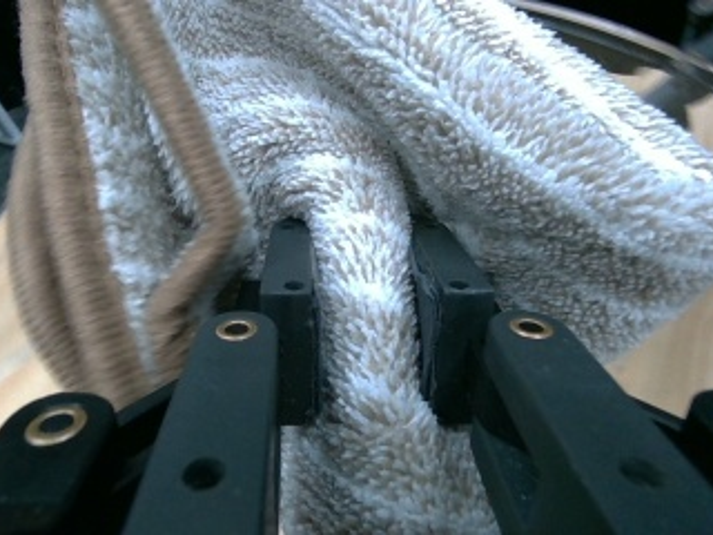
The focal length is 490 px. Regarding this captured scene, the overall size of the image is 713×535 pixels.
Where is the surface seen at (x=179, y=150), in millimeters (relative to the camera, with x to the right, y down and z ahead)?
(-34, -22, 89)

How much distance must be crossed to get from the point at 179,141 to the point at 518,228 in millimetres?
65

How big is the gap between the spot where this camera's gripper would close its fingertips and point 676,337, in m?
0.201

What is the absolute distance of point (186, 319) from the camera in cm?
9.1

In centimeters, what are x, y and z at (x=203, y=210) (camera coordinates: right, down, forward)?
(-2.9, -1.1, 9.1)

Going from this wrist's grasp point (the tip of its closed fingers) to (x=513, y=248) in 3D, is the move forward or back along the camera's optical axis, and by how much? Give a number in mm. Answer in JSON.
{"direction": "back", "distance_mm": 20}

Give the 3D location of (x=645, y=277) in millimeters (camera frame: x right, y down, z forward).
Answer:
(49, 2, 86)

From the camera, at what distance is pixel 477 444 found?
0.080 meters

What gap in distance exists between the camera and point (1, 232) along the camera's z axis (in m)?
0.360

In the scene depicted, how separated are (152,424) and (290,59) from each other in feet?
0.244

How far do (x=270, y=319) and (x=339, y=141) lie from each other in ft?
0.133

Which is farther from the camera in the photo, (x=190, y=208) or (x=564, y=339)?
(x=190, y=208)

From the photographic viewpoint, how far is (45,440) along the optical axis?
0.181 ft

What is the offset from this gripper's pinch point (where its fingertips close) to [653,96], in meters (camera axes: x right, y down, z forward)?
(0.100, -0.061, 0.061)

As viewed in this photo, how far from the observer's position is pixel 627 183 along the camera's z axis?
0.082 metres

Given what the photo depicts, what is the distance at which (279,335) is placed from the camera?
0.260 feet

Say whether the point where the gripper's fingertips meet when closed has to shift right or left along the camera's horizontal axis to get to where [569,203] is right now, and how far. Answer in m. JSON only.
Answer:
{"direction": "right", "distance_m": 0.034}

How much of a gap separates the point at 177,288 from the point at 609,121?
82 millimetres

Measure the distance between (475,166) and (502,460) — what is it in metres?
0.049

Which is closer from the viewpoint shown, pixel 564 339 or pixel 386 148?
pixel 564 339

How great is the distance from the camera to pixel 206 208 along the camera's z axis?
0.091 metres

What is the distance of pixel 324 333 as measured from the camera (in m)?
0.089

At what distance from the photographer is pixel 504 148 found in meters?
0.085

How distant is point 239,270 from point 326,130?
0.108 feet
